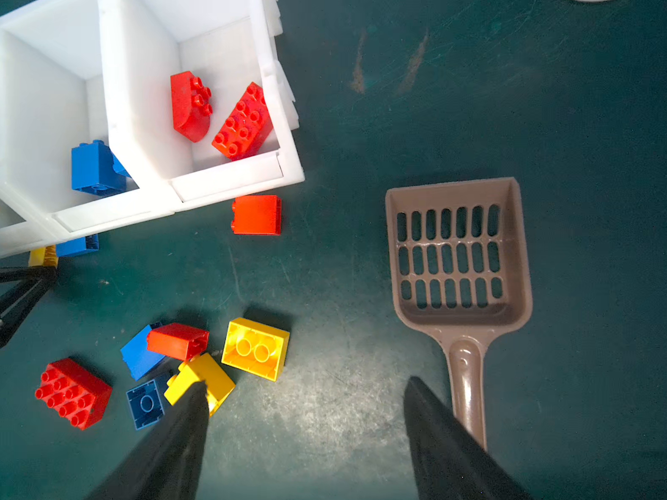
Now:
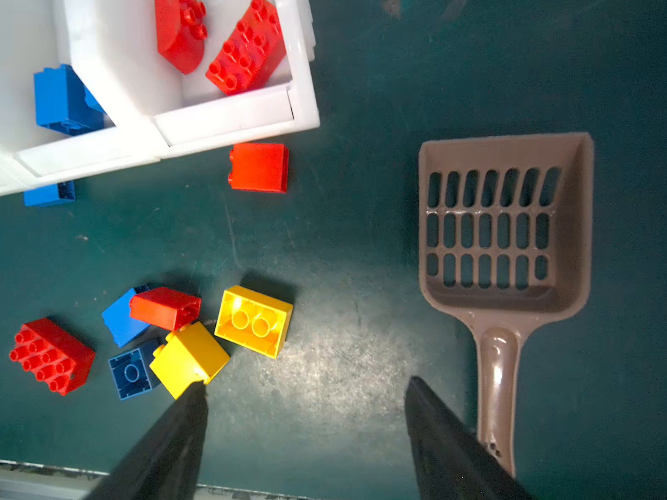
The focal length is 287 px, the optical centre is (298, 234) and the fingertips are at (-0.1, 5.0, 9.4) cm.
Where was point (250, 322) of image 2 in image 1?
[252, 349]
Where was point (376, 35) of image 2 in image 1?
[347, 106]
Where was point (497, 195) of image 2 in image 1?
[453, 229]
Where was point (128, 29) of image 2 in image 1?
[151, 115]
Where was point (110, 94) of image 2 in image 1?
[138, 165]
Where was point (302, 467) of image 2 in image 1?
[304, 488]
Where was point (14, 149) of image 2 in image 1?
[53, 210]
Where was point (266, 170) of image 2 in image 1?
[262, 217]
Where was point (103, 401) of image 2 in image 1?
[119, 434]
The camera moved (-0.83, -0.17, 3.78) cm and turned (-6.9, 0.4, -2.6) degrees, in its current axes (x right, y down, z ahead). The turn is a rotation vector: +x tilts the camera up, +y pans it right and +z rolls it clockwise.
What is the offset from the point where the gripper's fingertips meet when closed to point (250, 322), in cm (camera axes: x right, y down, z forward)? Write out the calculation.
Same point in image 1: (252, 349)
Lens distortion: small, but non-square pixels can throw off triangulation
Depth by eye ≈ 20.4 cm
Right of the camera ≈ -3.5 cm
Down from the camera ≈ 5.9 cm
Offset = (right, down, depth) − fingertips = (-3.5, 5.9, 20.4) − (-0.1, 5.0, 9.4) = (-3.4, 0.9, 11.0) cm
Between the fingers? no
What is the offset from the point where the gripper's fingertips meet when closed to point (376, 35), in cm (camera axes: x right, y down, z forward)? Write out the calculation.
Same point in image 1: (347, 106)
Lens distortion: small
With the camera's turn undone = (347, 106) rotated by (6.9, -0.4, 2.6) degrees = (355, 65)
Shift in y = 65 − 35 = 30 px
Pixels from centre = 65 − 234 = -169 px
Depth = (focal length × move down − pixels from centre × move ahead) / shift = (287 × (-0.17) − (-169) × 3.78) / 30 = (-48.79 − (-638.82)) / 30 = 590.03 / 30 = 19.7 cm
Right of the camera ≈ 5.3 cm
Down from the camera ≈ -12.8 cm
Offset = (right, down, depth) − fingertips = (5.3, -12.8, 19.7) − (-0.1, 5.0, 9.4) = (5.4, -17.8, 10.3) cm
Between the fingers? no
